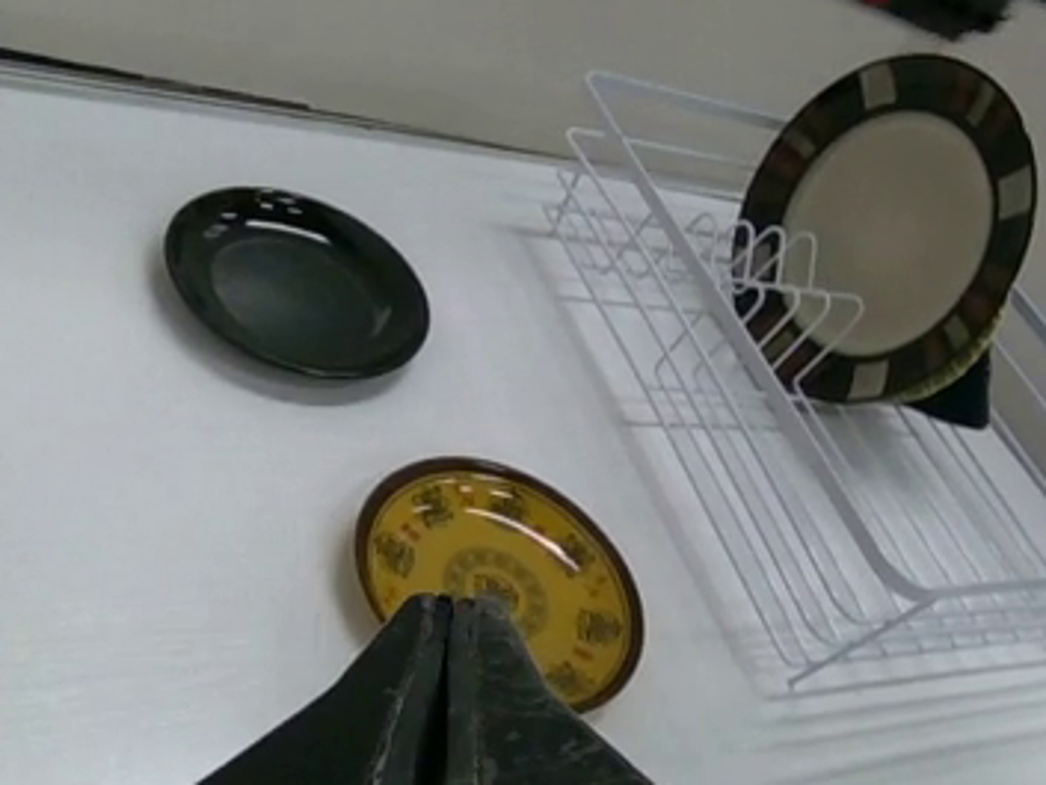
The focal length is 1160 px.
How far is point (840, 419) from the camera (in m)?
0.819
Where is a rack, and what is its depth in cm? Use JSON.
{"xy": [964, 516], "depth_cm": 80.6}
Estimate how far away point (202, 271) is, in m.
0.613
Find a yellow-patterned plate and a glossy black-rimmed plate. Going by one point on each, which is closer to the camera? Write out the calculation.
Yellow-patterned plate: pixel (463, 528), depth: about 58.2 cm
Glossy black-rimmed plate: pixel (285, 276), depth: about 65.1 cm
Depths: 58.2 < 65.1
Closer: yellow-patterned plate
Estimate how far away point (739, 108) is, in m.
0.940
